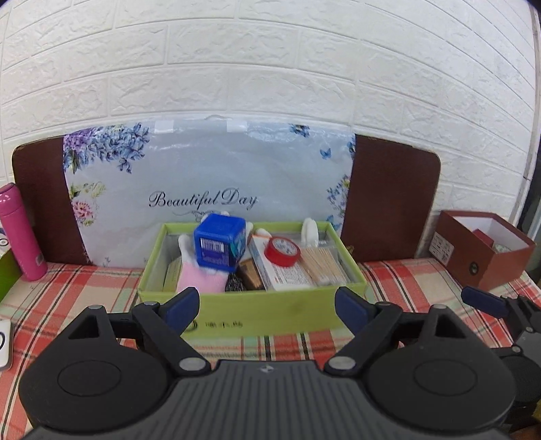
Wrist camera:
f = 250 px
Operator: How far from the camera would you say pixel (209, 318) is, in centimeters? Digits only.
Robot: 28.3
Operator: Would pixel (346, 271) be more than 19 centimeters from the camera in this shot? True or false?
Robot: true
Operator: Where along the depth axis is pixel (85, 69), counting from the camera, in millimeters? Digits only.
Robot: 273
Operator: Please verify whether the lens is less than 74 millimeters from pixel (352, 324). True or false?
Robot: false
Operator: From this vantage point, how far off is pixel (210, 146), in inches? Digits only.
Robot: 13.8
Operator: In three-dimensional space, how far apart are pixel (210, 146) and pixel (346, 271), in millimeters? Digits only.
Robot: 263
